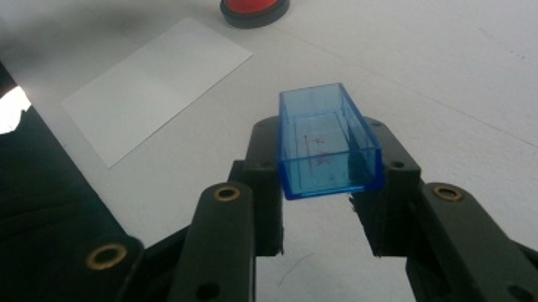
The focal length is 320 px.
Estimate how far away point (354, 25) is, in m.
0.28
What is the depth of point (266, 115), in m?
0.24
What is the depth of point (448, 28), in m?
0.26
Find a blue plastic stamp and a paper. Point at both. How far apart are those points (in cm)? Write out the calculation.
Blue plastic stamp: at (329, 145), depth ≈ 8.5 cm
Paper: at (120, 108), depth ≈ 26.9 cm
Gap in the image plane ≈ 15.4 cm
Depth gap = 26.9 - 8.5 = 18.4 cm
Straight-line distance = √(gap in the image plane² + depth gap²) = √(15.4² + 18.4²) = 24.0 cm
